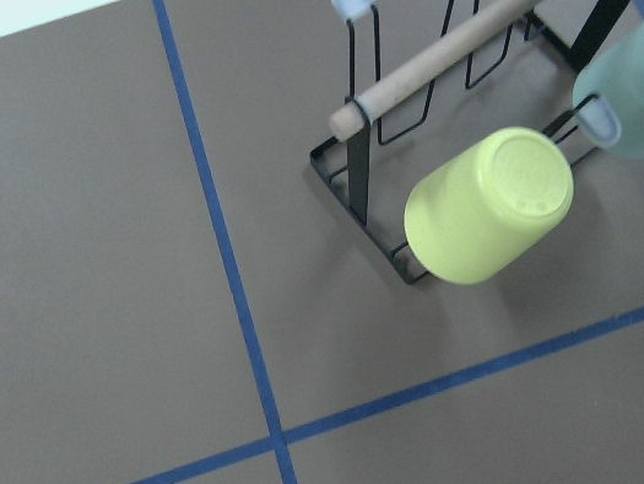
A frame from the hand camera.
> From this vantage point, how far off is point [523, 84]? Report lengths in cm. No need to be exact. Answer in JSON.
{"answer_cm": 47}
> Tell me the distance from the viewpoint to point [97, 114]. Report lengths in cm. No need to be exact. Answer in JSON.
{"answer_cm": 49}
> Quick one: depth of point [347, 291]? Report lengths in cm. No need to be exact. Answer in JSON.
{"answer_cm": 44}
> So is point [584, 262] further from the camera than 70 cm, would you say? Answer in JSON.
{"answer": false}
